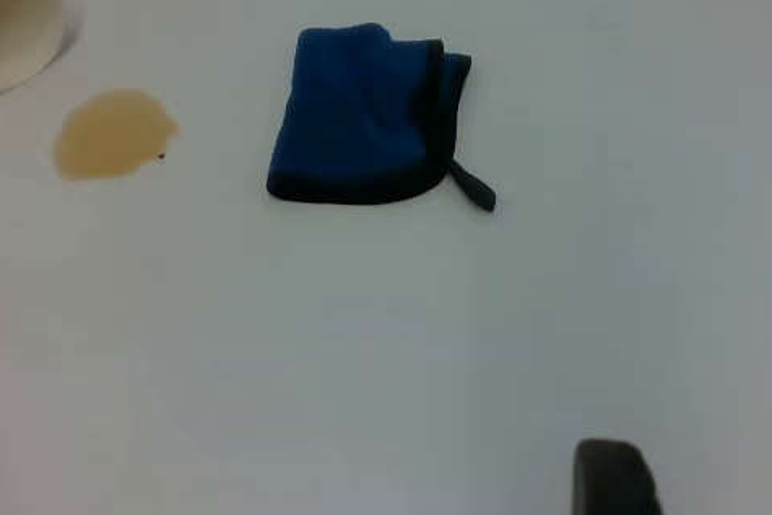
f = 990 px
Sweeping your gaze from the left side of the picture, which of the blue rag or the stain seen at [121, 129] would you notice later?
[A] the stain [B] the blue rag
Answer:
B
Working left-to-right across the frame, which of the stain and the blue rag gets handled last, the stain or the blue rag?
[A] the blue rag [B] the stain
Answer:
A
